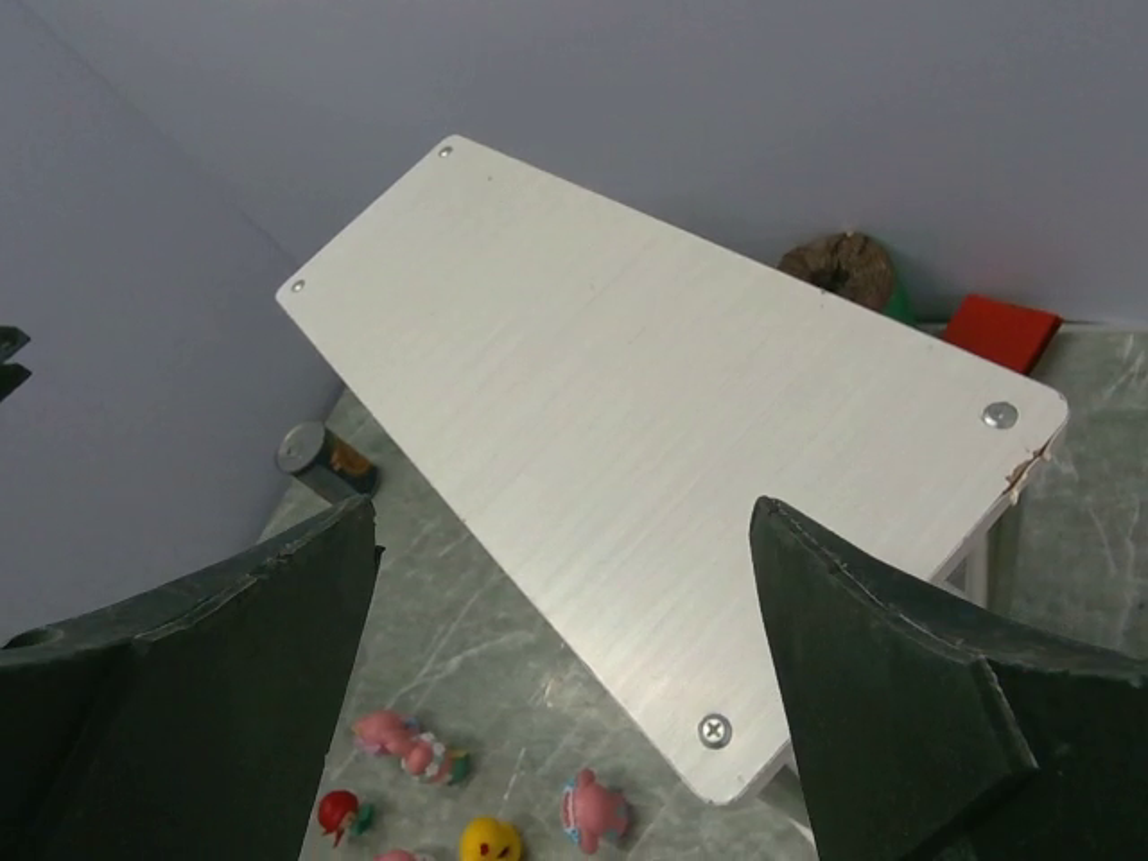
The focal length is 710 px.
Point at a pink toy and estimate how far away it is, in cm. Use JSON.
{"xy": [384, 734], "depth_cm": 64.7}
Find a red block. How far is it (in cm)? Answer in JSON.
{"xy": [1001, 332], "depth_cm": 63.3}
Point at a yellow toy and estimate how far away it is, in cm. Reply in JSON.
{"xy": [499, 834], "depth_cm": 56.8}
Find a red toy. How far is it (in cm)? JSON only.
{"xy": [341, 815], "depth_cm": 63.0}
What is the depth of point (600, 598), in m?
0.295
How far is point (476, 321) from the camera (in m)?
0.433
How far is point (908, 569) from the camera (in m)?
0.249
